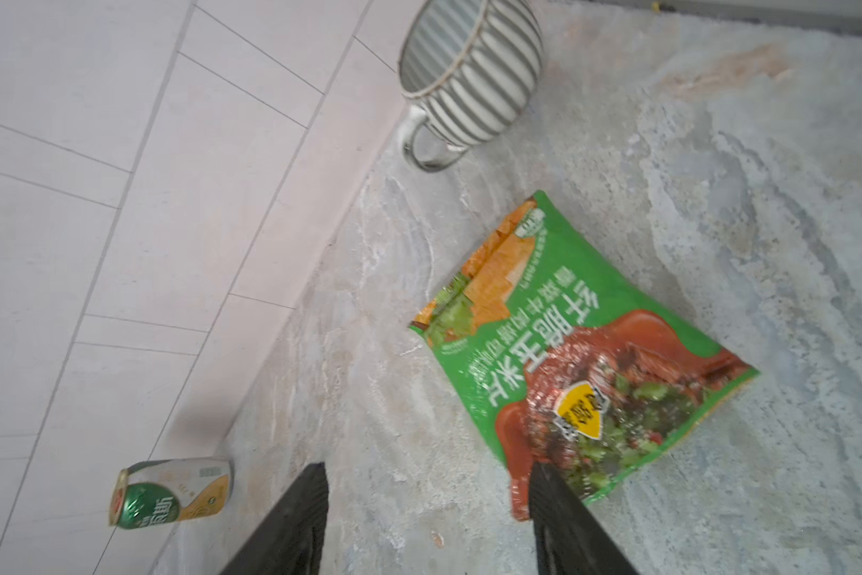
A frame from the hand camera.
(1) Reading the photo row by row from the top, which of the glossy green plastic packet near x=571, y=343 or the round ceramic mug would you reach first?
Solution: The round ceramic mug
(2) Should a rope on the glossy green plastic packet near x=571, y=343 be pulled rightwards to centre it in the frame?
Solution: No
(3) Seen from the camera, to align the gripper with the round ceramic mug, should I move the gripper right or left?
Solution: Right
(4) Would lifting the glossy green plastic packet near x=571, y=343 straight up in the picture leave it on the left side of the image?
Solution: No
